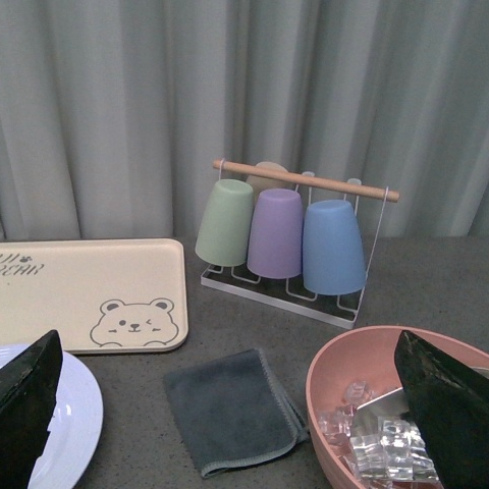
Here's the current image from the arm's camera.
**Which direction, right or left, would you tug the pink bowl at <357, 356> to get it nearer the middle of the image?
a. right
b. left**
b

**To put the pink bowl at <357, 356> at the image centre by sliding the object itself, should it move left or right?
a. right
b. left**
b

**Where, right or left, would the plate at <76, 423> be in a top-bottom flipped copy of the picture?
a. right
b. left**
b

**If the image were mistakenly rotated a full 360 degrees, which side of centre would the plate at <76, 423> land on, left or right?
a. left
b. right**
a

